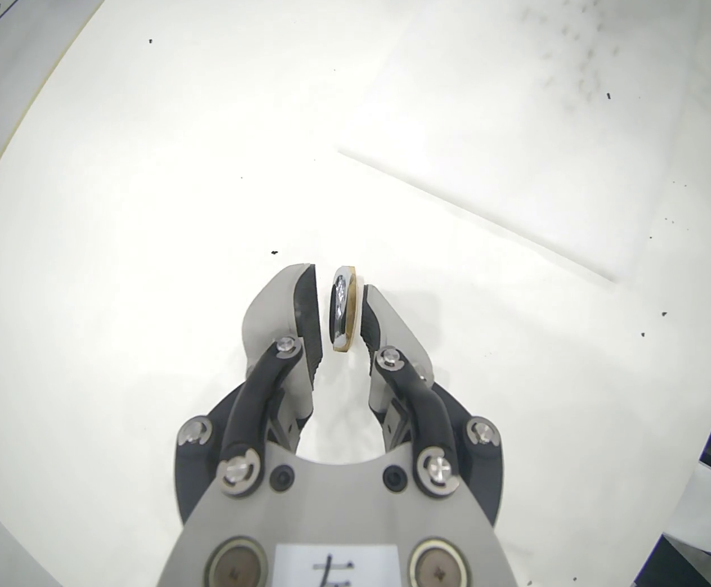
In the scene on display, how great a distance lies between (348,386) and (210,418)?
10.3cm

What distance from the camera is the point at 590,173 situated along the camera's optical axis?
0.170 m

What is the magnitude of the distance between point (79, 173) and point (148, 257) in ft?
0.340

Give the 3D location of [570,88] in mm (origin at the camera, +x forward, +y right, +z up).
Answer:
(174, 147, 140)

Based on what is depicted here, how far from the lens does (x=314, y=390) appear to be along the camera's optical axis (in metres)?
0.169

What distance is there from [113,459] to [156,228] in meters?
0.168

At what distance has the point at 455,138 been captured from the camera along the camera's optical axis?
0.578 ft

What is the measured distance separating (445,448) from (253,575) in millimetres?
47

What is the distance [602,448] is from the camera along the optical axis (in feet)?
0.521

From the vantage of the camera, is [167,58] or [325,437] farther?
[167,58]

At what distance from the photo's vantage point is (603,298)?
16.5 cm

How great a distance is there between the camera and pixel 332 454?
16.6cm

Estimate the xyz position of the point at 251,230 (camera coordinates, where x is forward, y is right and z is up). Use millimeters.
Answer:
(181, -71, 43)

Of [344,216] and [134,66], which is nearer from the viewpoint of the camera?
[344,216]

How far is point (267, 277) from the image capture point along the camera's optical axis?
17.7 centimetres

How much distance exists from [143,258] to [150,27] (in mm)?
207

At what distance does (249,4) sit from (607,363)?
1.211 ft

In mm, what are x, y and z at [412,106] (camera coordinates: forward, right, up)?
(180, 39, 127)

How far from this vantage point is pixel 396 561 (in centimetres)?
4.7

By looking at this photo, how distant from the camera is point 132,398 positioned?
17.6 centimetres

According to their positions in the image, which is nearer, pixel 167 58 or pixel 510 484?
pixel 510 484
